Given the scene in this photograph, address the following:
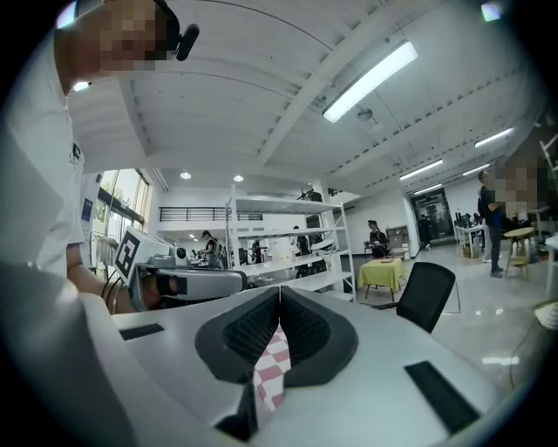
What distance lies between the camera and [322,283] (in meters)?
1.867

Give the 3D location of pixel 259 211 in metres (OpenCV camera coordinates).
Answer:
(-0.335, -0.184, 2.130)

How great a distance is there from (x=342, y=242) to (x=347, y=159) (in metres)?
4.298

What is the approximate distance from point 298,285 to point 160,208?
8151mm

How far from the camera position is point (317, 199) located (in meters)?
2.214

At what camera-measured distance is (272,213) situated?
2316 mm

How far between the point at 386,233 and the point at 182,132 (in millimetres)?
6664

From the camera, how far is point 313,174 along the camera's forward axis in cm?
294.6

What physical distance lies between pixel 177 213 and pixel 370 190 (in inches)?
369.66

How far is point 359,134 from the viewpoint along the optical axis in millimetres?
1851

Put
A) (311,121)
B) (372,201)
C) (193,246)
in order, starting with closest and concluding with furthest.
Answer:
(311,121) → (372,201) → (193,246)

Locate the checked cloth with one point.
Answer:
[273, 371]

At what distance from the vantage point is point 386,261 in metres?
2.106

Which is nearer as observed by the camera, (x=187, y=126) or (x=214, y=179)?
(x=187, y=126)

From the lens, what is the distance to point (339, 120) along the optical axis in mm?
1603

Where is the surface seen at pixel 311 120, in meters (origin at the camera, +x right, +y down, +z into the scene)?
(0.463, -1.486, 1.614)

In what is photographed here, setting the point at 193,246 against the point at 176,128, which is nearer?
the point at 176,128

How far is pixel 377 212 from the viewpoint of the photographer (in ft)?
15.595
